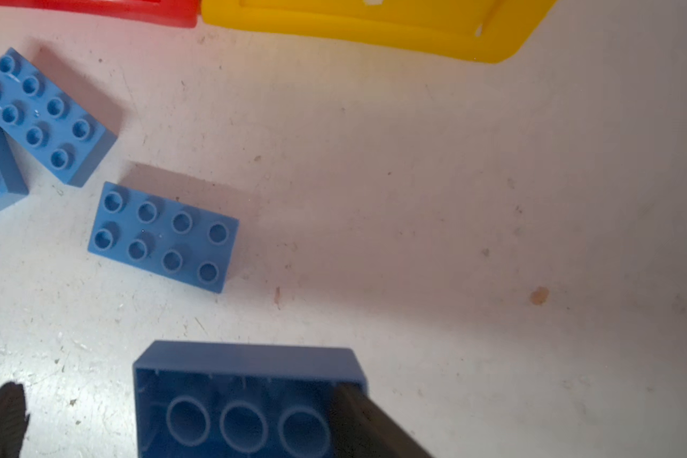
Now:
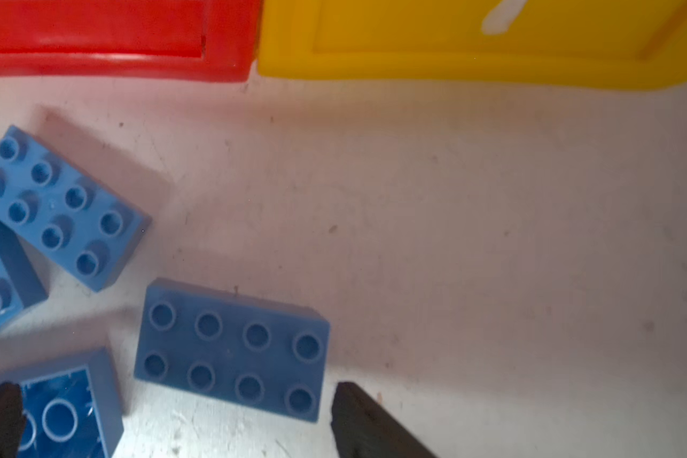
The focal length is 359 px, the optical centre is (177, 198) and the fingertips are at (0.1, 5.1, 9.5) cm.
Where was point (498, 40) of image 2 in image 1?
[376, 10]
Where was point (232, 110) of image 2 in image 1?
[190, 57]
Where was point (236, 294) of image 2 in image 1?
[176, 201]
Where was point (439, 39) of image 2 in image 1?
[334, 5]
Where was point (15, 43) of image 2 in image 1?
out of view
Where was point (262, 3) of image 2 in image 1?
out of view
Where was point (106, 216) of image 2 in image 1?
[77, 123]
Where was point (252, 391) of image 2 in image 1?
[173, 263]
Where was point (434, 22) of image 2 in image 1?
out of view
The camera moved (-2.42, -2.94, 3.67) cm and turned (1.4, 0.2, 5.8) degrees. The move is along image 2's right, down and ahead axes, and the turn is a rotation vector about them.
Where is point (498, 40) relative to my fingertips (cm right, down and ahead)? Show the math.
Match in image 1: (376, 10)
Lens distortion: small
With the camera's turn undone = (376, 10) rotated by (-1.4, -0.2, -5.8) degrees = (353, 3)
Parallax in x = 353 - 498 = -145 px
Pixels from centre = 353 - 177 = 176 px
Depth = (focal length * move right - pixels from centre * move ahead) / parallax = (359 * (-2.42) - 176 * 3.67) / (-145) = (-868.78 - 645.92) / (-145) = -1514.7 / (-145) = 10.4 cm
Right of the camera ~ 9.3 cm
Down from the camera ~ -4.3 cm
From the fingertips = (right, down, depth) - fingertips = (9.3, -4.3, 10.4) - (0.1, 5.1, 9.5) = (9.2, -9.4, 0.9) cm
Would closing now pinch that exact spot? no
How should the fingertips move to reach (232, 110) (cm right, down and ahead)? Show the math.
Match in image 1: (190, 57)
Lens distortion: small
With the camera's turn undone = (190, 57) rotated by (-1.4, -0.2, -5.8) degrees = (175, 67)
Parallax in x = 175 - 232 = -57 px
Pixels from centre = 175 - 177 = -2 px
Depth = (focal length * move right - pixels from centre * move ahead) / parallax = (359 * (-2.42) - (-2) * 3.67) / (-57) = (-868.78 - (-7.34)) / (-57) = -861.44 / (-57) = 15.1 cm
Right of the camera ~ 2.3 cm
Down from the camera ~ -3.4 cm
From the fingertips = (right, down, depth) - fingertips = (2.3, -3.4, 15.1) - (0.1, 5.1, 9.5) = (2.2, -8.5, 5.6) cm
Would closing now pinch that exact spot? no
